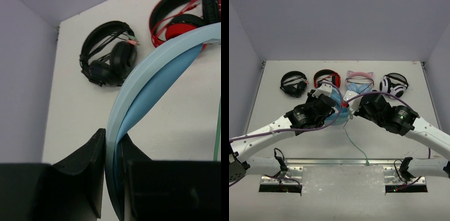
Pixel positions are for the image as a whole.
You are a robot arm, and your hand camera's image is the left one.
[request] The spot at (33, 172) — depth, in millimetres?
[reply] 33 millimetres or so.
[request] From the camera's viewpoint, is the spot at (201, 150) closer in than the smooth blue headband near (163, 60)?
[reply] Nope.
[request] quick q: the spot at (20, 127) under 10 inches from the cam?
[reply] Nope.
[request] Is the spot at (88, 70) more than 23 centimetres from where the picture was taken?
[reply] Yep.
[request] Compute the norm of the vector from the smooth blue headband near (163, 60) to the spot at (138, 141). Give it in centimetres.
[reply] The distance is about 31.4 centimetres.
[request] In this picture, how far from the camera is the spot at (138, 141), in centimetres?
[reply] 40.0 centimetres or so.
